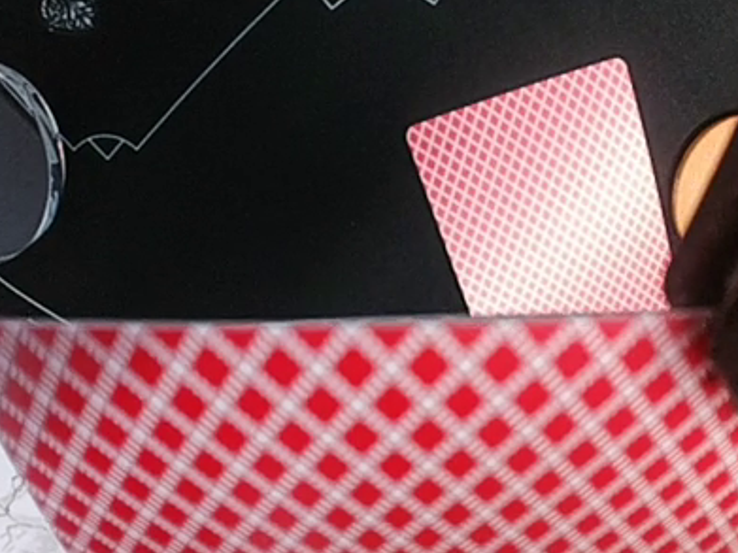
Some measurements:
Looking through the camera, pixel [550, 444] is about 43mm away.
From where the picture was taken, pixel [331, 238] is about 176mm away.
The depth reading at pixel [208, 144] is 166mm.
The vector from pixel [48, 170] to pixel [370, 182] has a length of 91mm.
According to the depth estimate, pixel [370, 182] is 169mm from the camera.
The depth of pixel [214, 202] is 172mm.
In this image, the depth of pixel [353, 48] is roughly 155mm.
